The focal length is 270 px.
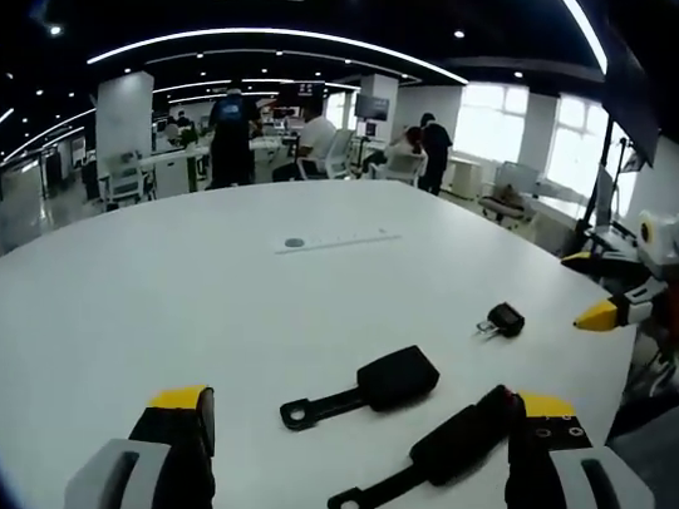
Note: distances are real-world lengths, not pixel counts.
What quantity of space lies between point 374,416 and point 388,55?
21.784 feet

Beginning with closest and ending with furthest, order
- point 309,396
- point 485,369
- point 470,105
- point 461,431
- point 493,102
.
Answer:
point 461,431
point 309,396
point 485,369
point 493,102
point 470,105

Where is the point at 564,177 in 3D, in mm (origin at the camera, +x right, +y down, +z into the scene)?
(3966, -1477, 3347)

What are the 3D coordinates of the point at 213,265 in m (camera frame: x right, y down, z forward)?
(-0.231, 0.017, 0.450)

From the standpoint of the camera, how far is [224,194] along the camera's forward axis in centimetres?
87.7

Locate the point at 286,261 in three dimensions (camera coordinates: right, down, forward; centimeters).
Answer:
(-9.6, 1.2, 48.0)

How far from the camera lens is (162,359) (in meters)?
0.25

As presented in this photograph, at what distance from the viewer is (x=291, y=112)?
3.63 m

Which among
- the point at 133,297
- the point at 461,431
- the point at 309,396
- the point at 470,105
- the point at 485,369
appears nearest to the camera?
the point at 461,431

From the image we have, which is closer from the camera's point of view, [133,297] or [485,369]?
[485,369]

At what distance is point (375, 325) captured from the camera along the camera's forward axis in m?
0.34

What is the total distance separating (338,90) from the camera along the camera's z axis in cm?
632.9

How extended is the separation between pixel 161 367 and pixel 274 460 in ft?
0.57

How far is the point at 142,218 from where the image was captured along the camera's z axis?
661 millimetres

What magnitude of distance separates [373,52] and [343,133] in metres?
3.74

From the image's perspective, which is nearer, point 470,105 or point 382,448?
point 382,448

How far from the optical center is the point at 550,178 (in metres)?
3.61

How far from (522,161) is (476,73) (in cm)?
235.6

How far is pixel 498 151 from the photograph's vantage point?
4.49 metres

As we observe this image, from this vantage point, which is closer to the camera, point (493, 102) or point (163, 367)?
point (163, 367)

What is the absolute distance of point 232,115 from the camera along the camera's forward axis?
2416mm

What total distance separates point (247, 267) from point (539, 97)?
19.006 ft

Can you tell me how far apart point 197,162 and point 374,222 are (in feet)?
10.43
